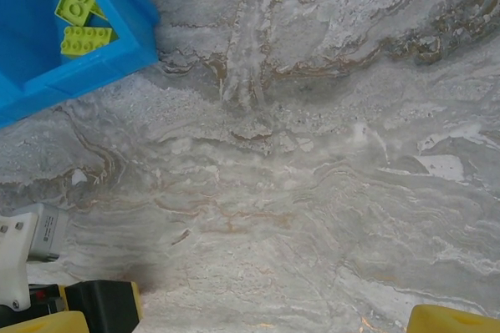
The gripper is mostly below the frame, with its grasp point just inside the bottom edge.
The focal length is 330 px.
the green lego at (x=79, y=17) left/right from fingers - 0.19 m to the left.
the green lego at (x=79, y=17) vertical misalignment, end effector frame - 0.10 m up.
